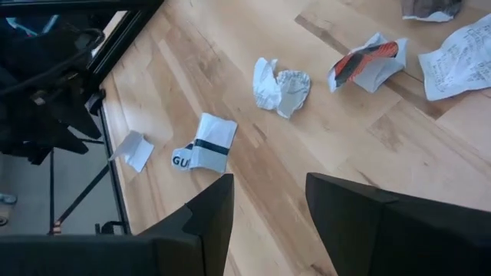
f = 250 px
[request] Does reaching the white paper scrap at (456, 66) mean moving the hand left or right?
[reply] Right
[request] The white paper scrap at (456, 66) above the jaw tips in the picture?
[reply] Yes
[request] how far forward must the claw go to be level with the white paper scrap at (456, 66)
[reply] 10.5 centimetres
